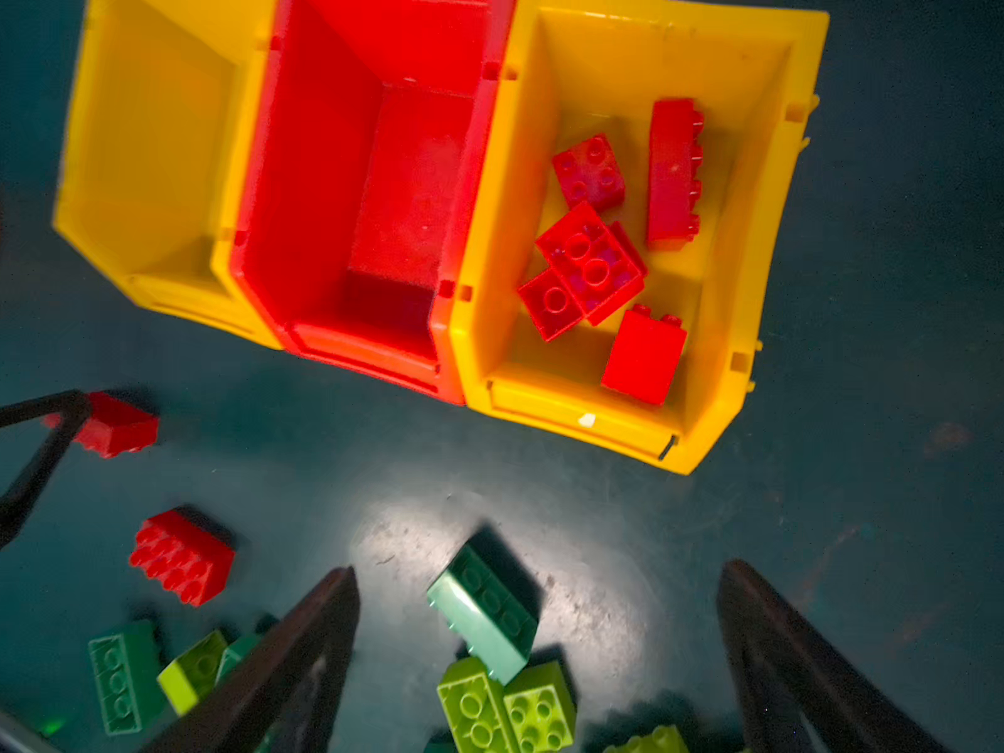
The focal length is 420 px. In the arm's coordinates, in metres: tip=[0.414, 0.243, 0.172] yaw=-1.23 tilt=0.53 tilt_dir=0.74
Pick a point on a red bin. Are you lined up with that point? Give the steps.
Red bin: pixel (381, 71)
Going straight down, the gripper lands at: (588, 463)
Gap right in the image ≈ -0.120 m
Gap up in the image ≈ 0.215 m
Image right, in the arm's axes = (cos(yaw), sin(yaw)) = (cos(-1.23), sin(-1.23)) = (0.334, -0.942)
Image up, in the arm's axes = (-sin(yaw), cos(yaw)) = (0.942, 0.334)
Move = gap right * image right + gap up * image up = -0.120 * (0.334, -0.942) + 0.215 * (0.942, 0.334) = (0.162, 0.185) m
Goal = tip + move = (0.414, 0.243) + (0.162, 0.185) = (0.576, 0.428) m
Distance to move = sqrt(0.162^2 + 0.185^2) = 0.246 m
Lined up (within 0.02 m)? 0.246 >= 0.02, so no
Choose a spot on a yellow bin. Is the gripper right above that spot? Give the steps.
Yellow bin: pixel (599, 58)
Going straight down, the gripper lands at: (588, 463)
Gap right in the image ≈ 0.009 m
Gap up in the image ≈ 0.183 m
Image right, in the arm's axes = (cos(yaw), sin(yaw)) = (cos(-1.23), sin(-1.23)) = (0.334, -0.942)
Image up, in the arm's axes = (-sin(yaw), cos(yaw)) = (0.942, 0.334)
Move = gap right * image right + gap up * image up = 0.009 * (0.334, -0.942) + 0.183 * (0.942, 0.334) = (0.175, 0.053) m
Goal = tip + move = (0.414, 0.243) + (0.175, 0.053) = (0.589, 0.296) m
Distance to move = sqrt(0.175^2 + 0.053^2) = 0.183 m
Lined up (within 0.02 m)? 0.183 >= 0.02, so no
